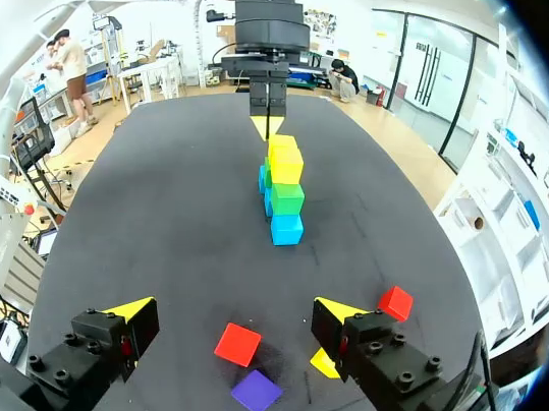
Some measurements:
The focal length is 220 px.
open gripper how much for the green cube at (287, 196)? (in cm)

3.4

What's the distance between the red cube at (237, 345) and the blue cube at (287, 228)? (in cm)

13.4

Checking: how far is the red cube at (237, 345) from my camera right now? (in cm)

15.6

